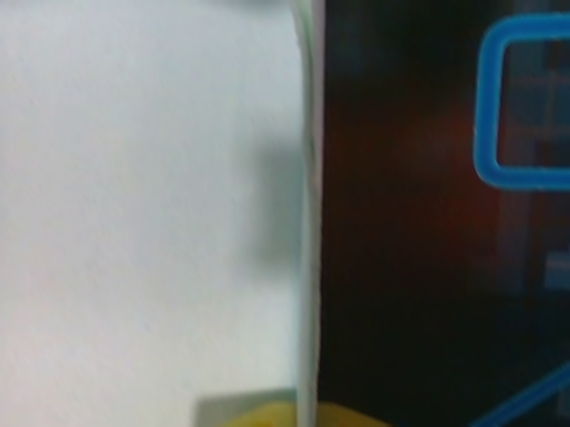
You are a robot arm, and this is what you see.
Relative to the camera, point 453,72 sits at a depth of 0.440 meters.
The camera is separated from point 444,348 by 0.517 meters.
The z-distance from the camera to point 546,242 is 0.462 meters.
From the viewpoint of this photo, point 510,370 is 0.506 meters away.
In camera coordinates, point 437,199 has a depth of 0.475 meters.
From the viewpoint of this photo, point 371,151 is 0.476 meters away.
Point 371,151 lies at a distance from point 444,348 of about 0.198 meters.
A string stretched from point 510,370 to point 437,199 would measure 0.177 meters.
